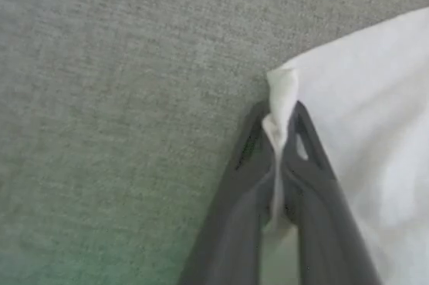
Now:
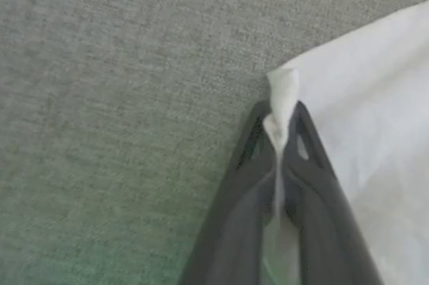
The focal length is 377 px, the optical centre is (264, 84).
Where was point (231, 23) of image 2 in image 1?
[200, 82]
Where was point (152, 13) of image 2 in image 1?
[114, 75]
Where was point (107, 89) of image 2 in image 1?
[65, 164]
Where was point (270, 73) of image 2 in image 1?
moved
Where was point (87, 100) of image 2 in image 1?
[43, 177]
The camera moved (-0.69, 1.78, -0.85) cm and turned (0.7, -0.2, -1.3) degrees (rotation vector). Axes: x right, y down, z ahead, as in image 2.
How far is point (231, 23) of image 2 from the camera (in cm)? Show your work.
In image 1: (200, 82)
Lens distortion: small
Corrected for the turn = (200, 82) rotated by (-0.7, 0.2, 1.3) degrees = (201, 85)
Shift in y = 85 - 23 = 62 px
Pixels from centre = 85 - 84 = 1 px
Depth = (focal length * move down - pixels from centre * move ahead) / shift = (377 * 1.78 - 1 * (-0.85)) / 62 = (671.06 - (-0.85)) / 62 = 671.91 / 62 = 10.8 cm
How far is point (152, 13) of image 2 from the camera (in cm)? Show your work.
In image 1: (114, 75)
Lens distortion: small
Corrected for the turn = (114, 75) rotated by (-0.7, 0.2, 1.3) degrees = (116, 76)
Shift in y = 76 - 13 = 63 px
Pixels from centre = 76 - 84 = -8 px
Depth = (focal length * move down - pixels from centre * move ahead) / shift = (377 * 1.78 - (-8) * (-0.85)) / 63 = (671.06 - 6.8) / 63 = 664.26 / 63 = 10.5 cm
